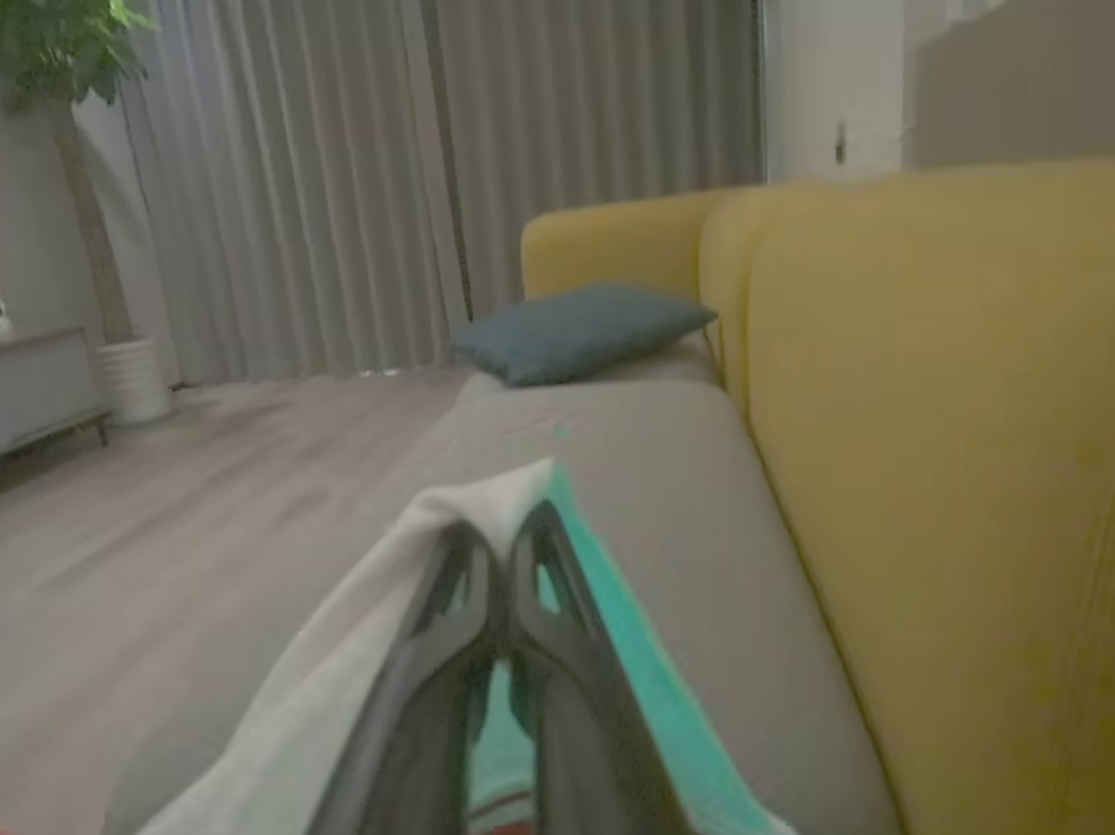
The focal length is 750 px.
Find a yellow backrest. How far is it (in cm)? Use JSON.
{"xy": [1111, 360], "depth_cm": 30.7}
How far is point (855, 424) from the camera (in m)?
0.613
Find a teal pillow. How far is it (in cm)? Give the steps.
Position in the image: (558, 337)
Edge pixels: (472, 362), (695, 302)
Apparent span = sqrt((695 - 472)^2 + (362 - 302)^2) = 231 px
Real span: about 49.6 cm
Distance = focal length * real span / apparent span = 750 * 49.6 / 231 = 161.0 cm
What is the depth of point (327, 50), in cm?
343.3
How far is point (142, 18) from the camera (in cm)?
313.4
